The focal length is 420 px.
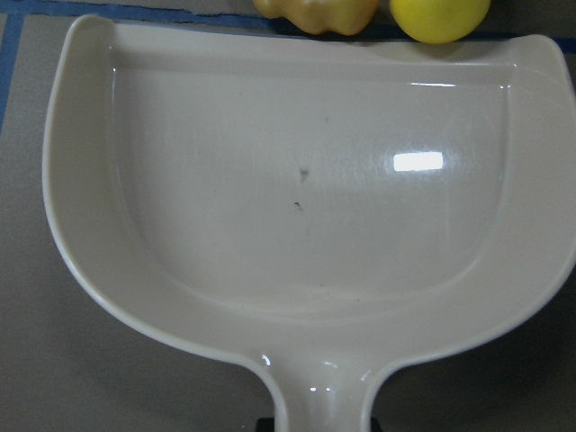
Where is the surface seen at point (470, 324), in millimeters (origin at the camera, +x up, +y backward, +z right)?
(-42, -166, 72)

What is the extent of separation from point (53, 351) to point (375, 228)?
17.2cm

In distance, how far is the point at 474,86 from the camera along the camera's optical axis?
0.228 meters

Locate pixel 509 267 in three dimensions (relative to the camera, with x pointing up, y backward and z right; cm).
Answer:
(-2.3, -19.1, 10.1)

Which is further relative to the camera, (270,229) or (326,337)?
(270,229)

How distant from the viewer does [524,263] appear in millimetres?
186

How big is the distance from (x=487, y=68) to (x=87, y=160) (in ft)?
0.700

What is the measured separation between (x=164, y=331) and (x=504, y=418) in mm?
168

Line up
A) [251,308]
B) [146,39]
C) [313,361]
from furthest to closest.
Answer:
[146,39]
[251,308]
[313,361]

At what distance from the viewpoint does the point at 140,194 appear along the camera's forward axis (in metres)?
0.216

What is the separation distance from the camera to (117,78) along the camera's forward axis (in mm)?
227

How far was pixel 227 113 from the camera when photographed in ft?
0.735

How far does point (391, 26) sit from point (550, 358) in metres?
0.196

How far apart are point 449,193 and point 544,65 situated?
0.081 metres

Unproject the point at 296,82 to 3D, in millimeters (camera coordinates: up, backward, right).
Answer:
(74, -227, 4)

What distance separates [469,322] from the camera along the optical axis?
0.168 metres

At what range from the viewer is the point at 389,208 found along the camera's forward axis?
0.216 meters

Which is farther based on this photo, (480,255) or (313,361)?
(480,255)

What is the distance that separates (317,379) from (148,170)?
0.135 metres

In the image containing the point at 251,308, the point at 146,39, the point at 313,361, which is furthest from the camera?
the point at 146,39

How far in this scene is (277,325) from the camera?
18.9cm

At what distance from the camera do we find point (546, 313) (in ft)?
0.699

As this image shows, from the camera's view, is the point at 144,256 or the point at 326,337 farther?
the point at 144,256
